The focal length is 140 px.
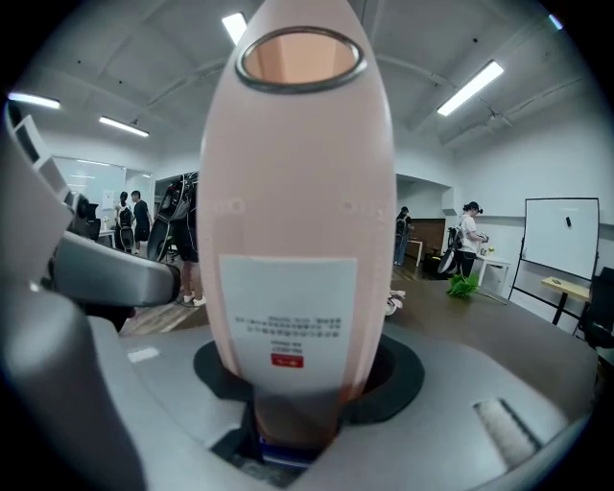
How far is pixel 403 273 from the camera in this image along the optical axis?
2.856 metres

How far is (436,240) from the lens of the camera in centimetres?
307.4

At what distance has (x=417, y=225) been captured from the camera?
3.900 metres

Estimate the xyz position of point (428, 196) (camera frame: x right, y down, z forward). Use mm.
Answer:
(3365, -1363, 3330)

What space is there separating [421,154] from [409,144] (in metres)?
0.352

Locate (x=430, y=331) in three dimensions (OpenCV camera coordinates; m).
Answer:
(0.293, 0.213, 0.259)

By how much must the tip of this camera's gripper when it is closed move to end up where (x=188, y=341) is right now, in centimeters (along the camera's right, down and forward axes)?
(-24.0, 14.6, 10.2)

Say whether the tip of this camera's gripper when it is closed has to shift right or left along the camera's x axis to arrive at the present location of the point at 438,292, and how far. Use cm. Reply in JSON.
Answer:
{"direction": "right", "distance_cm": 52.6}

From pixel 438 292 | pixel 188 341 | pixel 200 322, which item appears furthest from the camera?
pixel 438 292

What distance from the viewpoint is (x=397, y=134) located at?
7.656ft

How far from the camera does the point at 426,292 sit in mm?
470

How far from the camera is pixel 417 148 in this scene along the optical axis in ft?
7.629

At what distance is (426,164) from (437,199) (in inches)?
47.12

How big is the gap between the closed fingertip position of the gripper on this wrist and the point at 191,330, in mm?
320

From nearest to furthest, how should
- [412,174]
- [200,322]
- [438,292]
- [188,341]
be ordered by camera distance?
[188,341] < [200,322] < [438,292] < [412,174]

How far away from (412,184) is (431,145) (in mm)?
1901

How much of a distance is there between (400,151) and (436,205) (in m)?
1.851

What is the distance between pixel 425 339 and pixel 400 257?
3.953 m

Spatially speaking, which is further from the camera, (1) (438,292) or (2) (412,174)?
(2) (412,174)

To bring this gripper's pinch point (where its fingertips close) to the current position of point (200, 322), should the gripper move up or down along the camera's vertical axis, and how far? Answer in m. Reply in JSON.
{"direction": "down", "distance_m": 0.133}

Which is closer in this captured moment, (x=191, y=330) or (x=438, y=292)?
(x=191, y=330)

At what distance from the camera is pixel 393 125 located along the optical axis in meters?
2.299

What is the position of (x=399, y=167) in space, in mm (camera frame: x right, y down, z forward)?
(1800, -1542, 2438)

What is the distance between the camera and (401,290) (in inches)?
19.47

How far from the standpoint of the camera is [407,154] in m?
2.381

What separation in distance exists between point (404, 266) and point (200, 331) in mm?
4253
